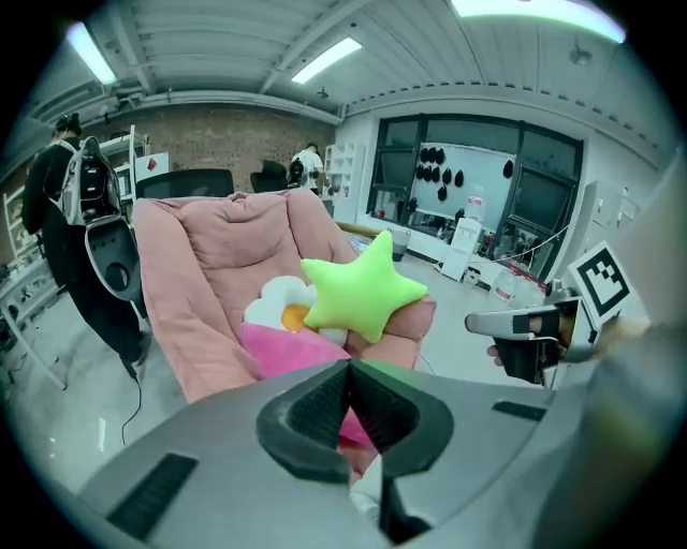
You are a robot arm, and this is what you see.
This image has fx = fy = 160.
Q1. How far off is the surface at (354, 178) from whoever took this picture? Answer in a sentence.
A1. I'd estimate 3.06 m.

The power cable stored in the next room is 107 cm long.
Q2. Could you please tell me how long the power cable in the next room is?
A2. 107 cm

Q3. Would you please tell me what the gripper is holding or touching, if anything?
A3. The gripper seems to be touching something pink between its jaws, though it is hard to tell whether it is gripping it.

Q4. In this photo, does the green star near (360, 288) lie less than 0.2 m from the point the shot was taken from? (Y/N)
A4. N.

Q5. Depth to the surface at (462, 230), please. Answer in a sentence.
A5. The depth is 1.87 m.

Q6. Estimate the distance from the camera to the surface at (412, 269). Answer in a sentence.
A6. That's 2.30 m.

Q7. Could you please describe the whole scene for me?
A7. This is a wide, fisheye view of an indoor workspace with bright ceiling lights and a large dark-framed window area. A padded pink chair with colourful cushions sits in front of the gripper. Two people are standing further back, near shelves and office chairs.

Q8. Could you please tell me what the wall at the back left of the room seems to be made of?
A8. Brick

